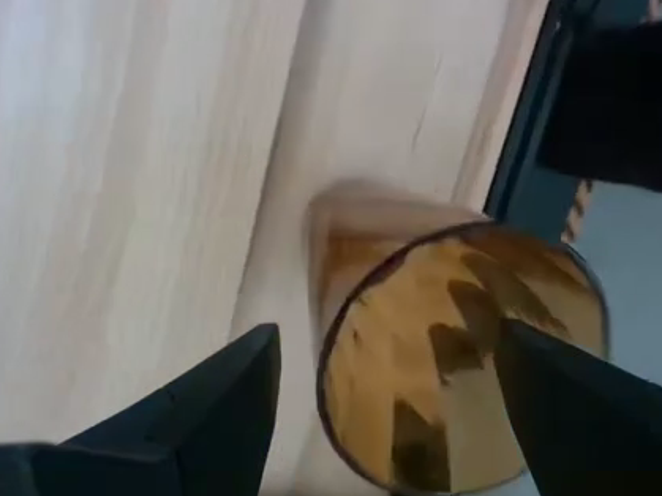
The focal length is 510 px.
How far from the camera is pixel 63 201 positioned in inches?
8.68

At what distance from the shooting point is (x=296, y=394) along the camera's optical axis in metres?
0.311

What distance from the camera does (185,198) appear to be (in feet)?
0.755

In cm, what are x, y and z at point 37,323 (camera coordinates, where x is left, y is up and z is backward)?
(13.4, -3.4, -23.3)

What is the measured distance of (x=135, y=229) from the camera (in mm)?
230

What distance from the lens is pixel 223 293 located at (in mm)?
248

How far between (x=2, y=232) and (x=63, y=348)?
5.9 centimetres

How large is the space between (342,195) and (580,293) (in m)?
0.147

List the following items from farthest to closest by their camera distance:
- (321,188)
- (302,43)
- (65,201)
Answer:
(321,188), (302,43), (65,201)

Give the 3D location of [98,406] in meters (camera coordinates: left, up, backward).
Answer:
(0.114, -0.078, -0.251)

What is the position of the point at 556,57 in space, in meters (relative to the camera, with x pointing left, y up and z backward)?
(-0.123, 0.103, -0.276)

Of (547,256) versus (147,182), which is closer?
(547,256)

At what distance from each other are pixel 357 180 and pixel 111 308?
0.139 metres

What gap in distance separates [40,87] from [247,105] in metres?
0.082

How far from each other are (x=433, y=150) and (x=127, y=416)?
0.243 m

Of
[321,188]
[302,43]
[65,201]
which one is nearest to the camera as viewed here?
[65,201]

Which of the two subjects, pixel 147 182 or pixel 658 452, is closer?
pixel 658 452

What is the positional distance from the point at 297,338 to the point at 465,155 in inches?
5.58

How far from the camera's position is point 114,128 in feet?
0.709

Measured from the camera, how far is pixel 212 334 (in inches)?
9.98

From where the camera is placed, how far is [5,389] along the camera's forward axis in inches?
9.43

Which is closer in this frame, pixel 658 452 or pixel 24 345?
pixel 658 452

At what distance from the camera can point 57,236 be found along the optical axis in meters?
0.224
